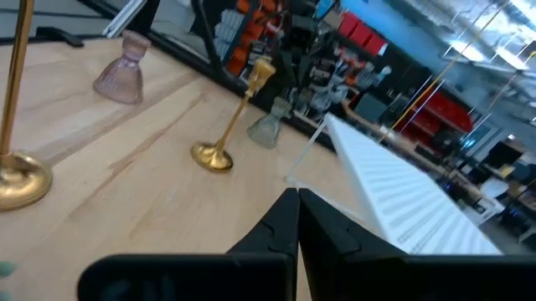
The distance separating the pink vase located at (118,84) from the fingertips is 15.5 in.
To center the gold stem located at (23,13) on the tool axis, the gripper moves 6.9 in to the left and 3.1 in up.
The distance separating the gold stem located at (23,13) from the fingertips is 8.6 in.
